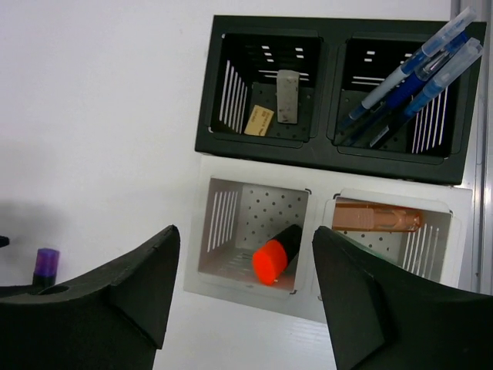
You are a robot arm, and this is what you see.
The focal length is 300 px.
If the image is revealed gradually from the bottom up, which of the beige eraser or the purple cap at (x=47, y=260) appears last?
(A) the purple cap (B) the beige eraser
B
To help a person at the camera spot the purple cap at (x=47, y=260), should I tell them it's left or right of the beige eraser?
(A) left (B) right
A
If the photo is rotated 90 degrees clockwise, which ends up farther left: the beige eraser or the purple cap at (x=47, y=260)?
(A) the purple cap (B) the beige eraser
A
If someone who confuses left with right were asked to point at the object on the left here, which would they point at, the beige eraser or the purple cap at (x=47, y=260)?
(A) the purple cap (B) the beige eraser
B
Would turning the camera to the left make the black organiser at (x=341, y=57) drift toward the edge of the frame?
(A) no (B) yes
B
